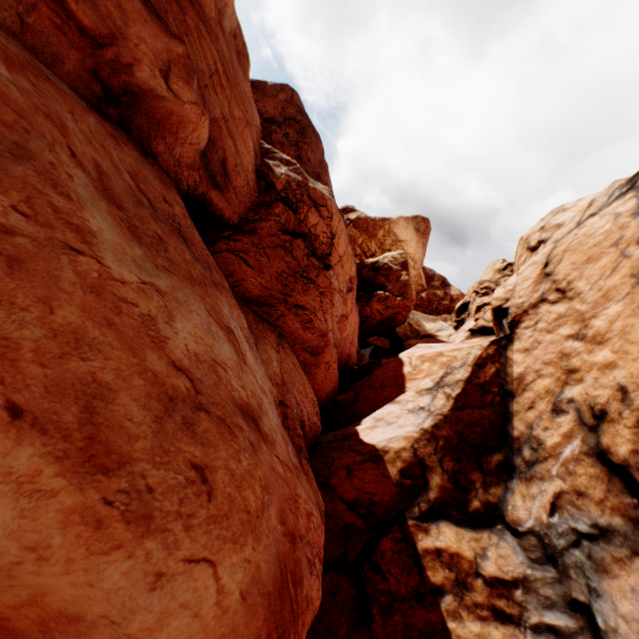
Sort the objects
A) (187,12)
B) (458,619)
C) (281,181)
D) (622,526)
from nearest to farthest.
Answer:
(622,526)
(458,619)
(187,12)
(281,181)

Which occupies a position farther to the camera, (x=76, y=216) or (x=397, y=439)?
(x=397, y=439)

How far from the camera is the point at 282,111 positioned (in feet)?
130

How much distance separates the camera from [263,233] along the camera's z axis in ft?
59.8

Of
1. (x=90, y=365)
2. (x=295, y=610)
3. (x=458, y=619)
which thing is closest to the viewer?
(x=90, y=365)

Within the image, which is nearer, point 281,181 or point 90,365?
point 90,365

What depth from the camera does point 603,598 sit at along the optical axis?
758 centimetres

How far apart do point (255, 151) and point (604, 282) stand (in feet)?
60.6

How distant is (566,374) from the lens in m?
10.3

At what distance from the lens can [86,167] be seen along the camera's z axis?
22.5 ft

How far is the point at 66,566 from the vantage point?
3535 millimetres

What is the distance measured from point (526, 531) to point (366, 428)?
5943 millimetres

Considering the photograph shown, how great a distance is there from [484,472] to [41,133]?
14.9 meters

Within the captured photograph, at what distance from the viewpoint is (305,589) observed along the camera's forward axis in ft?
19.1

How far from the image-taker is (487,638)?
827 centimetres

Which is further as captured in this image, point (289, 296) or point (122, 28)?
point (289, 296)

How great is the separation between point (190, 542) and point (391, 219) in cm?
5600

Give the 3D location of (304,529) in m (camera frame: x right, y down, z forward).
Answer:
(-0.31, 4.21, 6.40)

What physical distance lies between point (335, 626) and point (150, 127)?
1687 cm

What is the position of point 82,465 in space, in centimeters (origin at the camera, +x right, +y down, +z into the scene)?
(-286, 176, 385)

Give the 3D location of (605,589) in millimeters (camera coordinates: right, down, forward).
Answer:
(6795, 6416, 7590)

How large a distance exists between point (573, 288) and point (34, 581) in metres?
15.0

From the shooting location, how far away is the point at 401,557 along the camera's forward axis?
31.1 feet
